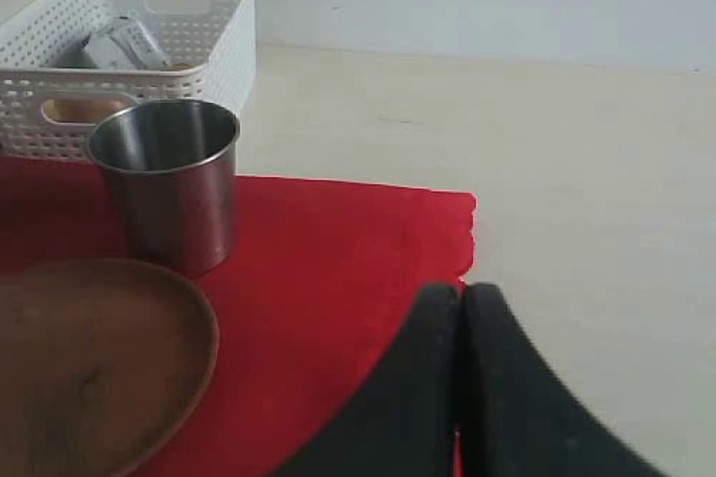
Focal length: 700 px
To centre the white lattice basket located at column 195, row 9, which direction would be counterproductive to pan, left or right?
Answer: right
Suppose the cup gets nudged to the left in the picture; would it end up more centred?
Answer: no
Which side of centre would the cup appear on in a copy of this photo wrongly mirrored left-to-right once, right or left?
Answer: right
